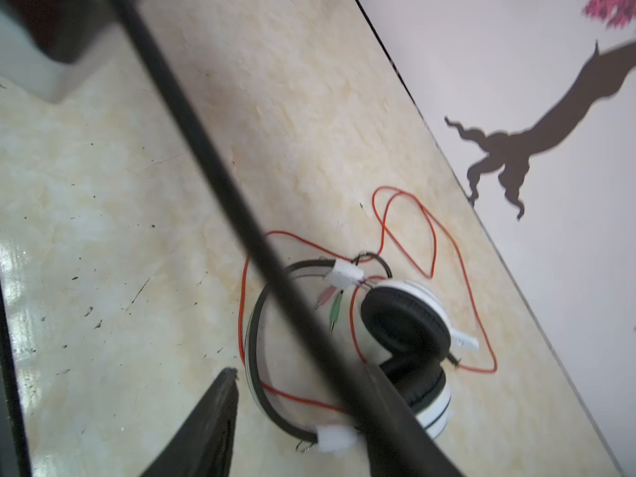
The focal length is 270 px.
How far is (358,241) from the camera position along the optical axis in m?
0.405

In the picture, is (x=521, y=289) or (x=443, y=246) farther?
(x=521, y=289)

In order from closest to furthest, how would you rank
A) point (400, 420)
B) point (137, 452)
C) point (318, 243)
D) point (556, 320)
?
point (400, 420)
point (137, 452)
point (318, 243)
point (556, 320)

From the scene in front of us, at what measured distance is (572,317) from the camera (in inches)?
22.10

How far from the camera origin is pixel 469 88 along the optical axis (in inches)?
22.75

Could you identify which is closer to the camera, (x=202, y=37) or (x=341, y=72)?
(x=202, y=37)

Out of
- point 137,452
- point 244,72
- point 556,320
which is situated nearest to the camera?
point 137,452

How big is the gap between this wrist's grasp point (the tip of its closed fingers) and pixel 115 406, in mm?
216

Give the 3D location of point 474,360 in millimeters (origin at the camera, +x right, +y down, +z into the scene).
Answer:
(240, 175, 442)

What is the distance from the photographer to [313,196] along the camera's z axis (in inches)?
15.33

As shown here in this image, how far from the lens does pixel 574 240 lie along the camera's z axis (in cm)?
53.0

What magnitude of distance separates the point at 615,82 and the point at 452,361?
0.474 meters

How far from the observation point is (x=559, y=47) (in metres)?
0.470

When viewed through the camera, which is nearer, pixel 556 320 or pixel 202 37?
pixel 202 37

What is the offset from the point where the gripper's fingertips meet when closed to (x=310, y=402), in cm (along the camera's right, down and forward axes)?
(-0.1, 11.9, 20.0)

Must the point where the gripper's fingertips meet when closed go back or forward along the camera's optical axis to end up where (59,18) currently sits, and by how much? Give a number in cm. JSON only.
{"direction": "back", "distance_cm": 4.8}

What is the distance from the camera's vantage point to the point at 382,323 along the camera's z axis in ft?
1.070

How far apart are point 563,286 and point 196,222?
0.671 meters

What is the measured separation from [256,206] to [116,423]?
236mm

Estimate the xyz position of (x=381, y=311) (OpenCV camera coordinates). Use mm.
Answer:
(69, 76, 311)

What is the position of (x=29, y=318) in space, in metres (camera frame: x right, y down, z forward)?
(-0.236, 0.062, 0.204)

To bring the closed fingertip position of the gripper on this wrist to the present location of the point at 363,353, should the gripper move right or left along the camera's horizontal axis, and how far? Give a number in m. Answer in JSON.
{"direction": "right", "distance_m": 0.064}

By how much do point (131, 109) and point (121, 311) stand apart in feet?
0.724

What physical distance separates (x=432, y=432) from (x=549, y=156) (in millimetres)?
518

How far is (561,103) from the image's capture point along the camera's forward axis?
48.9cm

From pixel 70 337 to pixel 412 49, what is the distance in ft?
2.572

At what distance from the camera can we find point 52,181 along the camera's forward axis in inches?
9.35
